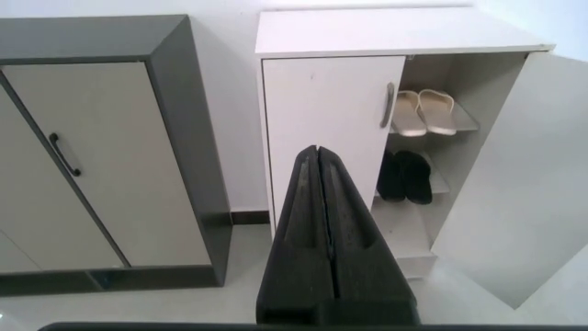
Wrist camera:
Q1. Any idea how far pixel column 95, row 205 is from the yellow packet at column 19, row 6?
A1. I can't spot any yellow packet.

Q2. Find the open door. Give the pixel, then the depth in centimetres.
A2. column 525, row 184, 54.5 centimeters

